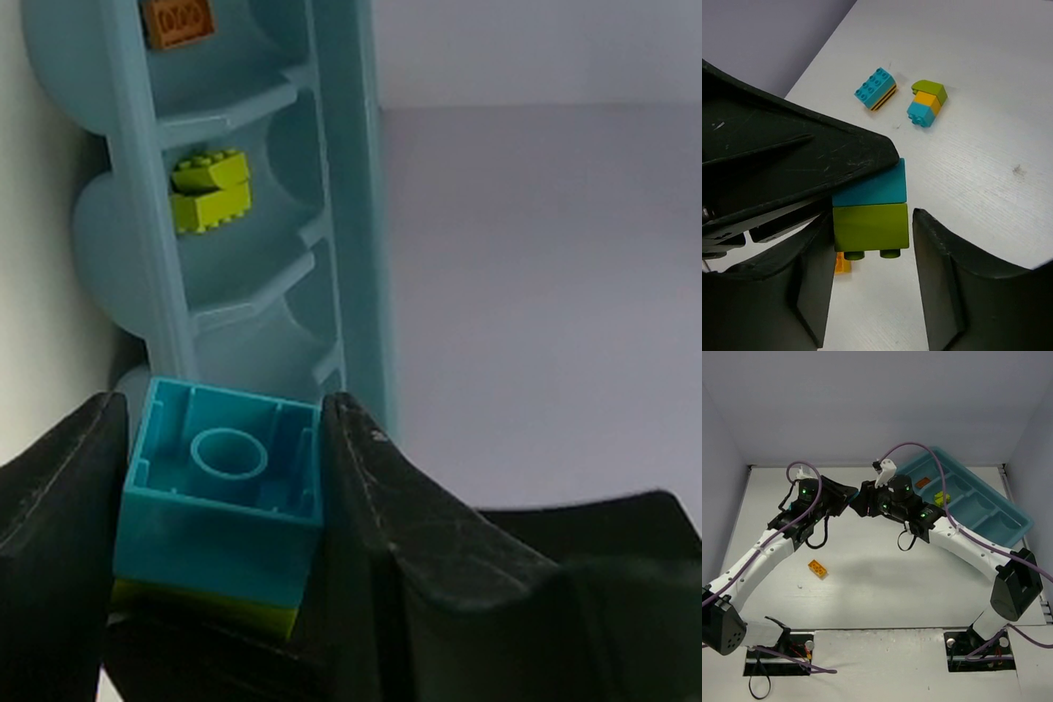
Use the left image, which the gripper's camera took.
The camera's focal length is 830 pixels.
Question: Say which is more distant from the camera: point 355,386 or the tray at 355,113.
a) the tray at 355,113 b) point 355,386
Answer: b) point 355,386

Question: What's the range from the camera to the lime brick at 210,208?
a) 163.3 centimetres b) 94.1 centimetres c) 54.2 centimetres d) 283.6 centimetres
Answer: c) 54.2 centimetres

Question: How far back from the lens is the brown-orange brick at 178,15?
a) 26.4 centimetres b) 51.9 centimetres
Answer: b) 51.9 centimetres

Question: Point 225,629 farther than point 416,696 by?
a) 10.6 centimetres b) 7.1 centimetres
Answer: b) 7.1 centimetres

